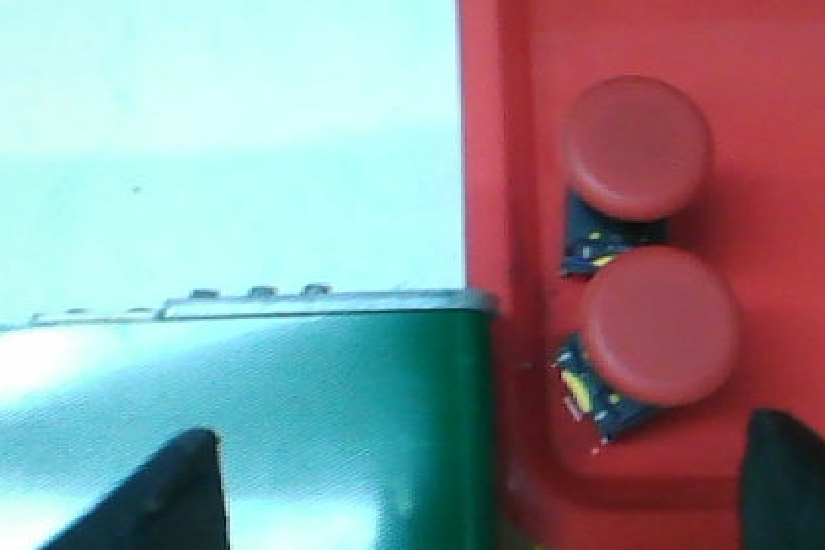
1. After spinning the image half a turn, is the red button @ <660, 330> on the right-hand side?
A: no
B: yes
A
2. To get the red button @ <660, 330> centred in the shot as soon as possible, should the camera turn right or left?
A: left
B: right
B
